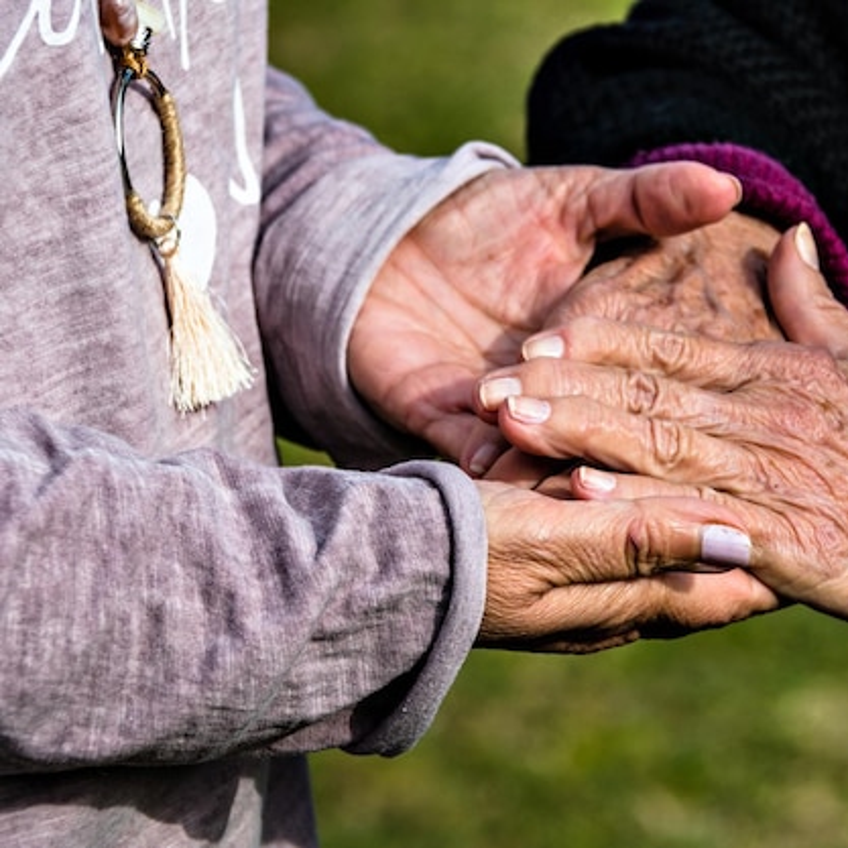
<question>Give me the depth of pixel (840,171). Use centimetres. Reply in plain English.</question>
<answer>Maybe 117.1 cm.</answer>
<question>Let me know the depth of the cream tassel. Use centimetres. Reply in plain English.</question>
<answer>Roughly 94.8 cm.</answer>
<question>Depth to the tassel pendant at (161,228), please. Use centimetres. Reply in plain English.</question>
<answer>92.2 cm.</answer>
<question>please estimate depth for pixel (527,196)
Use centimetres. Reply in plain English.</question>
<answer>Estimated at 111.6 cm.</answer>
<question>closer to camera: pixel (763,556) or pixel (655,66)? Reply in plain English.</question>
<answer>Pixel (763,556) is the nearer one.</answer>
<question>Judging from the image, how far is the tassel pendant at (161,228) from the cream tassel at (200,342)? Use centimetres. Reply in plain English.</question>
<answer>roughly 5.0 cm</answer>
